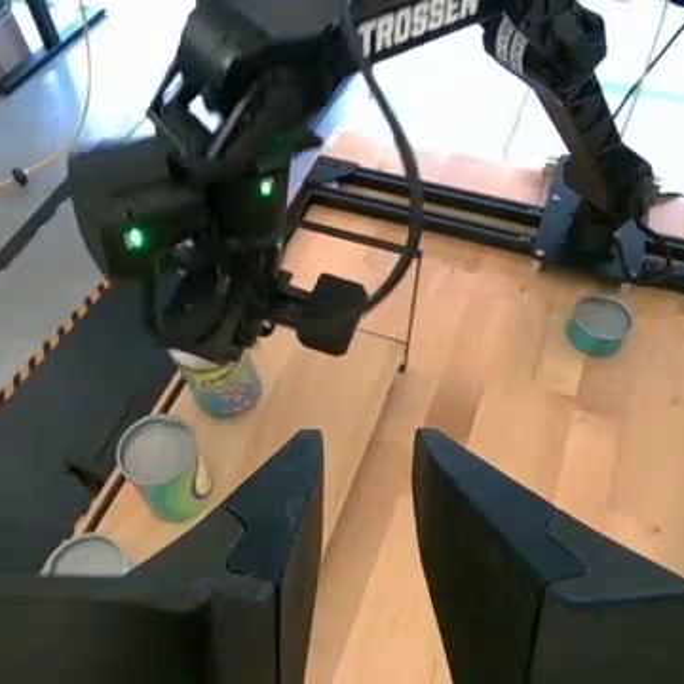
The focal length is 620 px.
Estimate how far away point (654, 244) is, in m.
0.751
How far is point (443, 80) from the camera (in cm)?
250.1
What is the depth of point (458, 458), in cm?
9.2
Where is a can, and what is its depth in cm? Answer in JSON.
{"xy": [160, 464], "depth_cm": 50.2}
